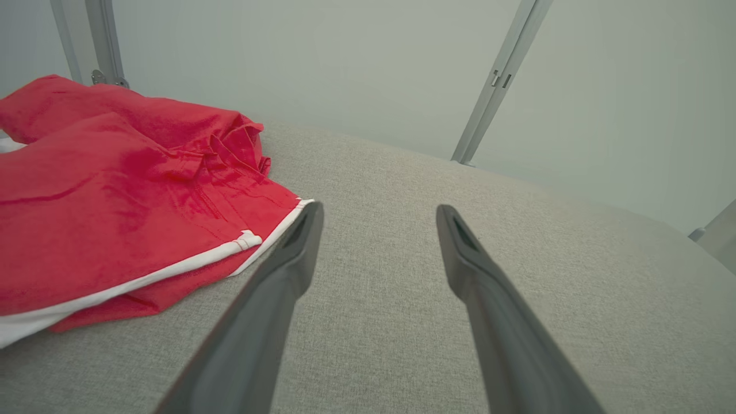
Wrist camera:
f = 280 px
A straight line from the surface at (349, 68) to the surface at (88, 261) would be 642 mm long.
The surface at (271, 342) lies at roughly 65 mm from the camera.
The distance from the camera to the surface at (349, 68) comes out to 677 mm.
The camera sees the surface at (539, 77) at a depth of 672 mm.
